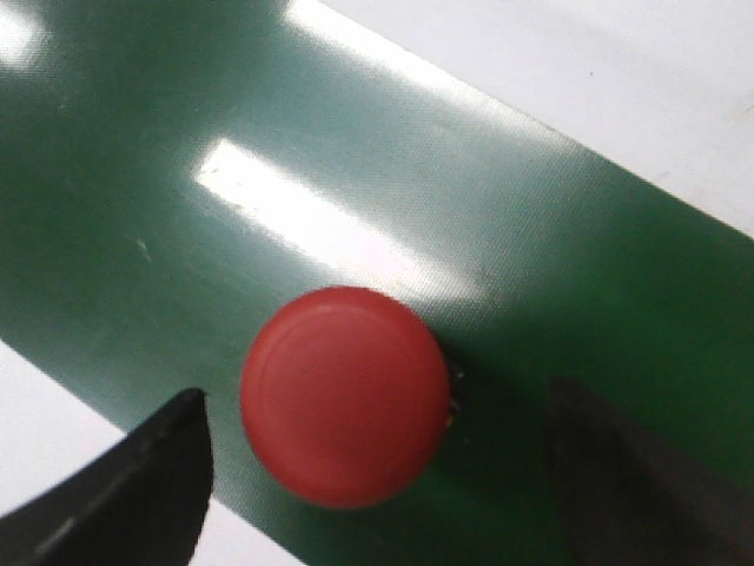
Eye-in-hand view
In which direction and by how much should the end effector translate sideways to align with the red button (mm)? Roughly is fine. Return JSON. Count right as positive.

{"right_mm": -7}

End effector frame, image vertical: up or down toward the red button? Return JSON.

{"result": "up"}

How far does the camera sit from the red button (mm)? Roughly is fine. Return JSON.

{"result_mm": 101}

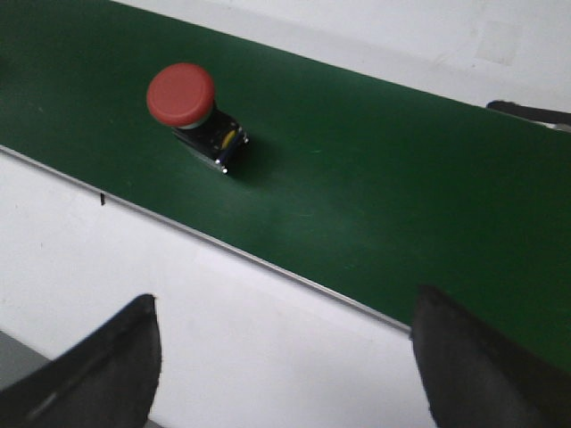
In which direction and by how much should the end effector translate sideways to align with the red button (mm)? Roughly is fine. Return JSON. Use signs: + is right.

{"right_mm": -54}

End effector frame, image vertical: up or down toward the red button? Return JSON.

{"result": "up"}

How far does the camera sit from the red button (mm)? Roughly is fine. Return JSON.

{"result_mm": 219}

